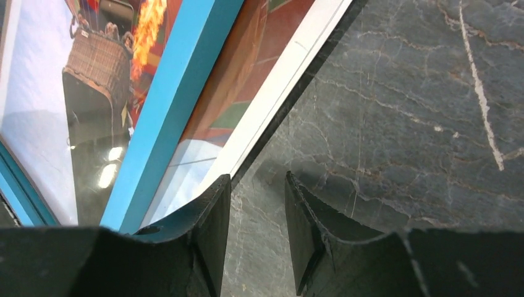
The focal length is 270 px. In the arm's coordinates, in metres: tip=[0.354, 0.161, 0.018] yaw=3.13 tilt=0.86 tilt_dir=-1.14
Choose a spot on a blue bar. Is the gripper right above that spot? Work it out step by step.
Blue bar: at (206, 17)
Going straight down, the gripper lands at: (267, 175)
Offset right in the image ≈ -0.019 m
Offset up in the image ≈ 0.084 m
Image right, in the arm's axes = (cos(yaw), sin(yaw)) = (cos(3.13), sin(3.13)) = (-1.000, 0.012)
Image up, in the arm's axes = (-sin(yaw), cos(yaw)) = (-0.012, -1.000)
Move = offset right × image right + offset up × image up = -0.019 × (-1.000, 0.012) + 0.084 × (-0.012, -1.000) = (0.018, -0.084) m
Target = tip + move = (0.354, 0.161) + (0.018, -0.084) = (0.372, 0.077) m
Distance to move = √(0.018² + (-0.084)²) = 0.086 m
Lined up (within 0.02 m)? 0.086 ≥ 0.02, so no
